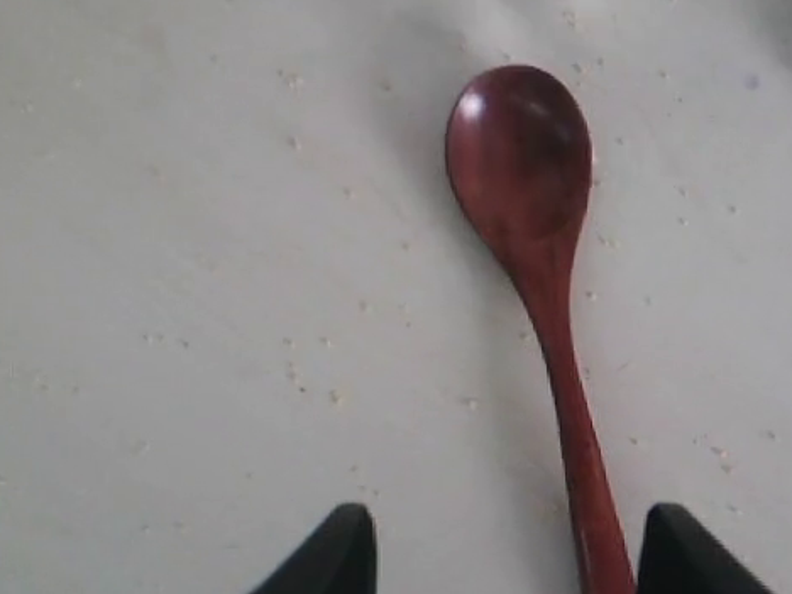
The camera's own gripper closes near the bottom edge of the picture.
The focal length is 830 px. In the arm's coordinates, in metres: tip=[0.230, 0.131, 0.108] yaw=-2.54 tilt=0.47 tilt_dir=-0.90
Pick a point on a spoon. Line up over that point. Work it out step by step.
Spoon: at (517, 144)
Where the gripper would land: (517, 497)
Offset right in the picture ≈ -0.003 m
Offset up in the picture ≈ 0.102 m
Picture right, in the arm's axes = (cos(yaw), sin(yaw)) = (cos(-2.54), sin(-2.54)) = (-0.824, -0.566)
Picture up, in the arm's axes = (-sin(yaw), cos(yaw)) = (0.566, -0.824)
Move = offset right × picture right + offset up × picture up = -0.003 × (-0.824, -0.566) + 0.102 × (0.566, -0.824) = (0.060, -0.082) m
Target = tip + move = (0.230, 0.131) + (0.060, -0.082) = (0.290, 0.049) m
Distance to move = √(0.060² + (-0.082)²) = 0.102 m
Lined up before the move (within 0.02 m)? 0.102 ≥ 0.02, so no
